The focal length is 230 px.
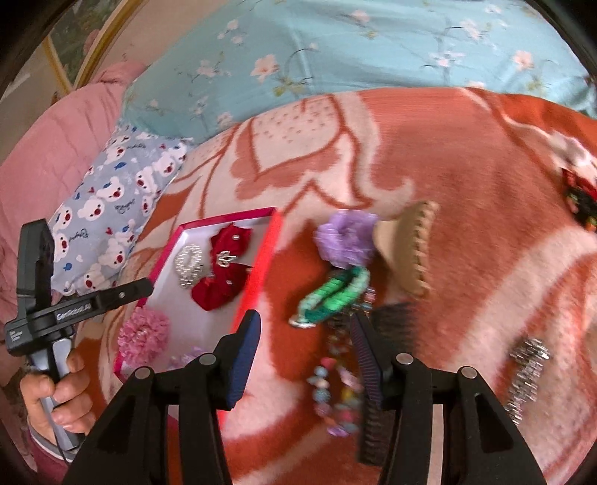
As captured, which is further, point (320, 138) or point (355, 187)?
point (320, 138)

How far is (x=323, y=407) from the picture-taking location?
0.520 feet

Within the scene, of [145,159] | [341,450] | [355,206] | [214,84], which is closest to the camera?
[341,450]

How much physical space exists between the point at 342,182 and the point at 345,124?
0.135 metres

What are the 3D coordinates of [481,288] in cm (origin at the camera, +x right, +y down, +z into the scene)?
(15.6, 2.8, 15.5)

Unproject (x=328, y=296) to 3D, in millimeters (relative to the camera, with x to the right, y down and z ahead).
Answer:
(25, 40, 223)

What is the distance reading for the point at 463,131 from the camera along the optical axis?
10.06 inches

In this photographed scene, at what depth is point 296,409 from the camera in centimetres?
17.3

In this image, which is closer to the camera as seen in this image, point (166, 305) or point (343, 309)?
point (343, 309)

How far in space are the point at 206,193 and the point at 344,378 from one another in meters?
0.429

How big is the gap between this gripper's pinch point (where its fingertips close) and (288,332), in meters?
0.104

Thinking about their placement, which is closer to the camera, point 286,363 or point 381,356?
point 381,356

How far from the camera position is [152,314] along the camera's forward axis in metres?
0.255

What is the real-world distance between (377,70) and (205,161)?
0.444m

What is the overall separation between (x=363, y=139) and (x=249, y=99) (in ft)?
0.946

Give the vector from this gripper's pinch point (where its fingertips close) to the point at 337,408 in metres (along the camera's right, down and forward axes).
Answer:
(0.026, 0.085, 0.024)

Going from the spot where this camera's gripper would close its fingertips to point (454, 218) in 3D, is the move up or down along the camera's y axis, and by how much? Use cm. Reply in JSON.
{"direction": "up", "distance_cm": 7.7}

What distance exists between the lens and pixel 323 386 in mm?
174

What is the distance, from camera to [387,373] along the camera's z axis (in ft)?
0.226

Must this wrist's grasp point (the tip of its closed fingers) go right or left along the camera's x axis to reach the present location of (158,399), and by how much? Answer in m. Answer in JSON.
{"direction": "left", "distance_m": 0.053}

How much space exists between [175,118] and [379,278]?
2.161 ft

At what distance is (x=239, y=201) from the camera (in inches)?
14.96

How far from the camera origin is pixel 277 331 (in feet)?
0.746

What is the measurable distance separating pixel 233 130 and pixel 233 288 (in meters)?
0.405

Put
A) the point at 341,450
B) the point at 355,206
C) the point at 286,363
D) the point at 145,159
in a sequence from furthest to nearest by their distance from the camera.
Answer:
the point at 145,159 > the point at 355,206 > the point at 286,363 > the point at 341,450

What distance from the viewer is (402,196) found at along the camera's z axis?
10.57 inches

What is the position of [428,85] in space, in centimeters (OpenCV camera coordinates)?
(24.4, -33.1, 30.5)
